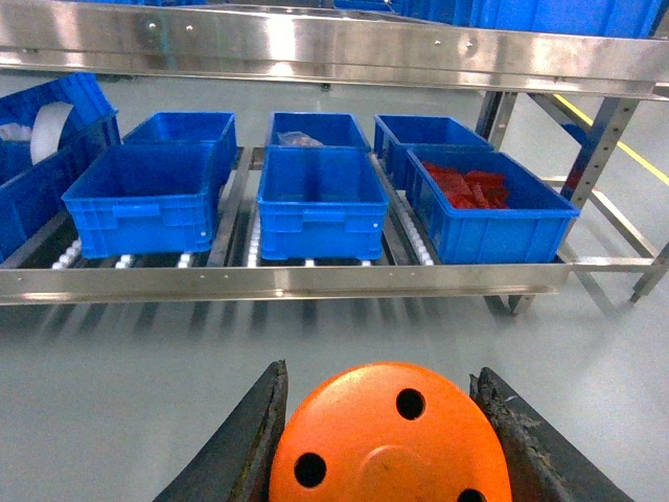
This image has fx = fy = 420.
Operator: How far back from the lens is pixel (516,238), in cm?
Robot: It's roughly 109.3 cm from the lens.
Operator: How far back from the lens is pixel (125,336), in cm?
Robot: It's roughly 129.5 cm from the lens.
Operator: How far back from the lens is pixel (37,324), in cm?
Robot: It's roughly 131.2 cm from the lens.
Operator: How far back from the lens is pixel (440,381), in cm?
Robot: It's roughly 8.1 cm from the lens.
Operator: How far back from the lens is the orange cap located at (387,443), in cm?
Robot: It's roughly 7.3 cm from the lens.
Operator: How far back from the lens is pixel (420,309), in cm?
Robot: It's roughly 146.9 cm from the lens.
